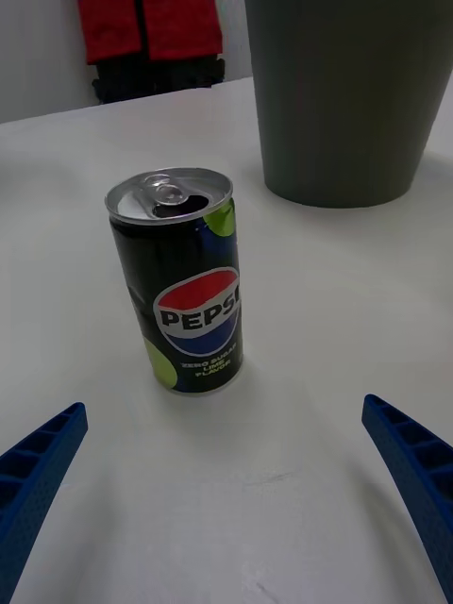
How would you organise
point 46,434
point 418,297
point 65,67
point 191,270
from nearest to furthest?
point 46,434
point 191,270
point 418,297
point 65,67

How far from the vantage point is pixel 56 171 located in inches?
18.61

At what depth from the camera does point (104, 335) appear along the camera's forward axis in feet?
0.755

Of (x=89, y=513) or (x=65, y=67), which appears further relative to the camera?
(x=65, y=67)

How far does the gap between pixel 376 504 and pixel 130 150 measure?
52.0 centimetres

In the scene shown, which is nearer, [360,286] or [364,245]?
[360,286]

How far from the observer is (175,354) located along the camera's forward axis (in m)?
0.175

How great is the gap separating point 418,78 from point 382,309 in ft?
0.599

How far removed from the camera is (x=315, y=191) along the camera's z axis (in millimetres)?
344

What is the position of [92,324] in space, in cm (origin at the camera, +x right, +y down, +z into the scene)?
(-8.4, 1.2, 23.9)

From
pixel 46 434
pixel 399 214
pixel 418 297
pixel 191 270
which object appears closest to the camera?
pixel 46 434

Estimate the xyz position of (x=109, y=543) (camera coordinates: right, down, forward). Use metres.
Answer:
(-0.043, 0.090, 0.139)

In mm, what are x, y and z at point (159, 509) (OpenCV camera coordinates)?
(-26, 82, 148)

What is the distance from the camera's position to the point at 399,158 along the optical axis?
322 mm

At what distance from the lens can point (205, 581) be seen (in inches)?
5.08

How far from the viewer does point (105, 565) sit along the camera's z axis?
133 millimetres

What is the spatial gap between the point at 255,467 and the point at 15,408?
0.409 feet

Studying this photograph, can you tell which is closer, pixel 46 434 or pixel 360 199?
pixel 46 434

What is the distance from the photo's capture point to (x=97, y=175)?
455mm

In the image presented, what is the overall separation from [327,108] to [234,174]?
15.6cm

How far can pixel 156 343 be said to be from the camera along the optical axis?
17.5cm

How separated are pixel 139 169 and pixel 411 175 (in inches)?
12.26

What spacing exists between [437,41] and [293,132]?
11.6 centimetres
